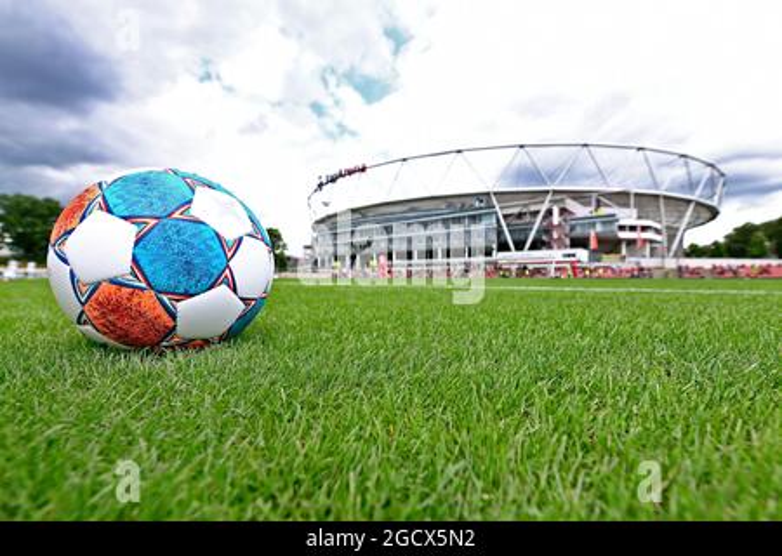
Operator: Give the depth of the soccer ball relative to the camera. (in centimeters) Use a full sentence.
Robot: In this image, the depth of the soccer ball is roughly 43.0 cm.
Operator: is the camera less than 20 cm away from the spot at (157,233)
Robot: Nope.
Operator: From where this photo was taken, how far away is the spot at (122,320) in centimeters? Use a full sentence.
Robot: The camera is separated from the spot at (122,320) by 43.4 cm.
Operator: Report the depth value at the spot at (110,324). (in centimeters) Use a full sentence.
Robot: The z-distance from the camera to the spot at (110,324) is 43.8 cm.
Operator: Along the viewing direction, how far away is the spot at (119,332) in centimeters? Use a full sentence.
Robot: The range from the camera to the spot at (119,332) is 44.3 cm.
